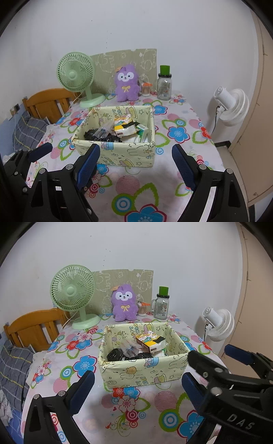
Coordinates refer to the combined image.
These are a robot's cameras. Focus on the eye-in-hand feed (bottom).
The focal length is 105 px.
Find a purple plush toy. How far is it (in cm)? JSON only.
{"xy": [124, 304], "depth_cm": 51.5}
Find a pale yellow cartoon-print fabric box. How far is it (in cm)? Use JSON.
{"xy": [145, 372], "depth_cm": 20.4}
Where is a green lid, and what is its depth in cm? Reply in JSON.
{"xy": [163, 291], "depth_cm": 49.6}
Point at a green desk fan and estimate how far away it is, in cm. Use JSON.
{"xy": [73, 290], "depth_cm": 32.8}
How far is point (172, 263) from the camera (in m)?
0.513
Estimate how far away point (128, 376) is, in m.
0.206
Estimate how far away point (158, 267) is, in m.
0.525
